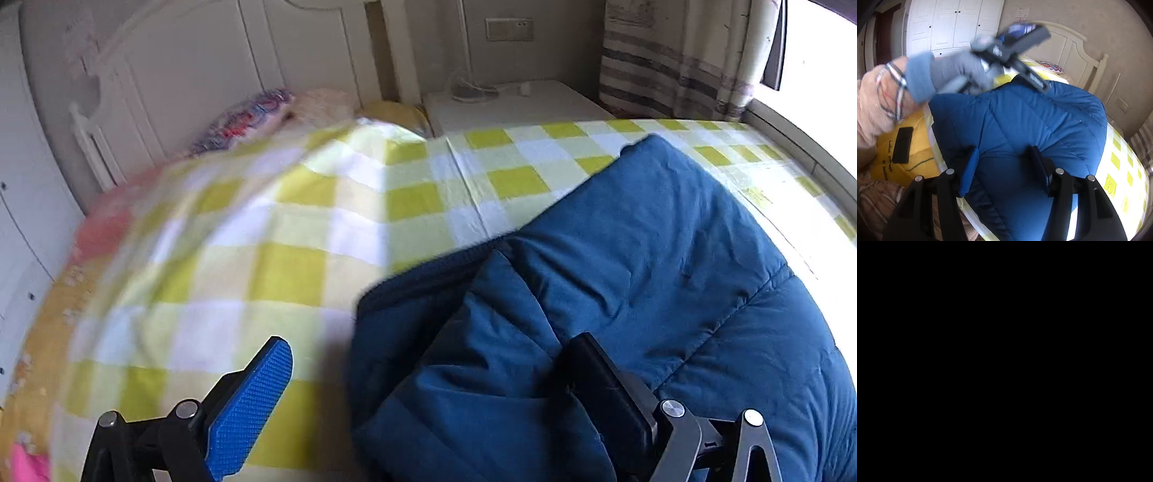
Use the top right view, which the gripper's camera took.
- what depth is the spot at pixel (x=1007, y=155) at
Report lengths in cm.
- 11.6cm
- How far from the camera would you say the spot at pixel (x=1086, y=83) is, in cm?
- 87.8cm
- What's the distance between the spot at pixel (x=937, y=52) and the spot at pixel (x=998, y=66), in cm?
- 192.8cm
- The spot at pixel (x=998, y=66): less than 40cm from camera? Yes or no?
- yes
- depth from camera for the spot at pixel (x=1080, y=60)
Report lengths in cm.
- 82.4cm
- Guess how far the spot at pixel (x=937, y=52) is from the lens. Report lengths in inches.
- 53.9in
